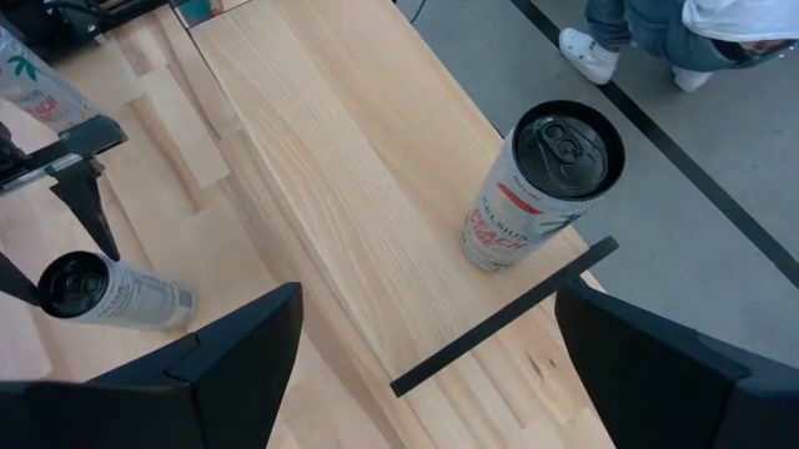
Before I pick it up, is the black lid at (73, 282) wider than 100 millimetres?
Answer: No
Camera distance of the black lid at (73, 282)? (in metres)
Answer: 0.322 metres
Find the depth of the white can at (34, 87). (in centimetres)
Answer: 43.5 centimetres
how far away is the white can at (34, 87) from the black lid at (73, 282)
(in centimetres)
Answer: 26.0 centimetres
